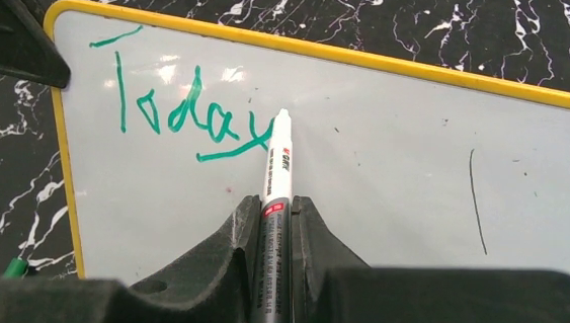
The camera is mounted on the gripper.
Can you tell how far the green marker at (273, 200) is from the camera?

Roughly 14.1 centimetres from the viewpoint.

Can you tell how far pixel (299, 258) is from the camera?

Roughly 9.1 centimetres from the viewpoint.

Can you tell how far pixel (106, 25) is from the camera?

Roughly 22.2 centimetres from the viewpoint.

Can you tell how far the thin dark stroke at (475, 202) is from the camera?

Roughly 19.9 centimetres from the viewpoint.

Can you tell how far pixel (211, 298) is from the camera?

Roughly 6.5 centimetres from the viewpoint.

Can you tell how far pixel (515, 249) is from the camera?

Roughly 20.2 centimetres from the viewpoint.

